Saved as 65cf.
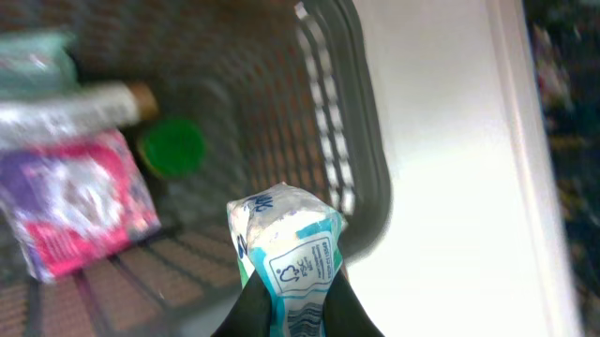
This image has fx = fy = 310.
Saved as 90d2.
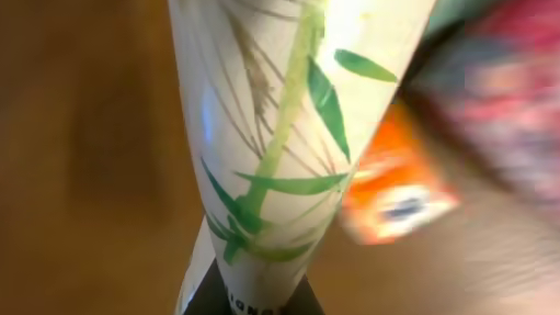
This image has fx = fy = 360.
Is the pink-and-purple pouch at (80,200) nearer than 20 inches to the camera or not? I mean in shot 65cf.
Yes

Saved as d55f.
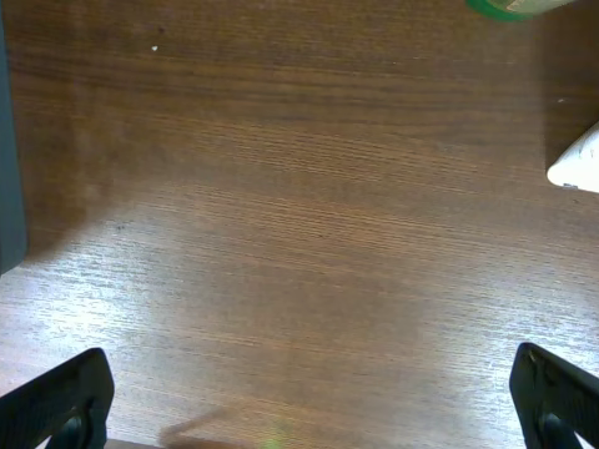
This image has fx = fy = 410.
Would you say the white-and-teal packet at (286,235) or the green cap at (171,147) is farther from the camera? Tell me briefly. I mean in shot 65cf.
Probably the green cap.

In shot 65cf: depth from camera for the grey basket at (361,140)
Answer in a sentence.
It's roughly 14.0 inches from the lens.

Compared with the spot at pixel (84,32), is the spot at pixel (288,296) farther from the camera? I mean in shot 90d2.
No

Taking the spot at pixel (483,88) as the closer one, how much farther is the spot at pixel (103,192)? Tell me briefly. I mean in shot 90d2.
About 2.6 inches further away.

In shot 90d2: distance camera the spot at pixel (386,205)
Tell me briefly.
8.6 inches from the camera.

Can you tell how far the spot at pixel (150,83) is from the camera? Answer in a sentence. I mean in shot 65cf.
That's 16.9 inches.

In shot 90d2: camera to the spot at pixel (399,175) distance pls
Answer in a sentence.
The spot at pixel (399,175) sits about 8.6 inches away.

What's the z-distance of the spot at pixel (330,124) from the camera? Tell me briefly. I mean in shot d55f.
Estimated at 10.0 inches.

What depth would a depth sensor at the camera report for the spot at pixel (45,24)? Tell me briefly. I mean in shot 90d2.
Roughly 8.9 inches.

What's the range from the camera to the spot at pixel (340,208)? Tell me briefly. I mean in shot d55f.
Depth: 10.7 inches.

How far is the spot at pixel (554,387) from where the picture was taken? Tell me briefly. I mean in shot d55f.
About 2.9 inches from the camera.

